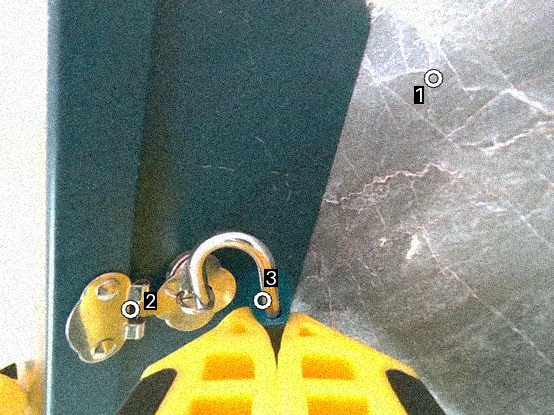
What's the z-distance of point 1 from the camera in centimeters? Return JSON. {"answer_cm": 8.1}
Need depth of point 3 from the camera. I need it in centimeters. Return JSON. {"answer_cm": 8.8}
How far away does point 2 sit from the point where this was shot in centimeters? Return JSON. {"answer_cm": 7.7}
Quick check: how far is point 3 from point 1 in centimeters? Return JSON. {"answer_cm": 6.9}
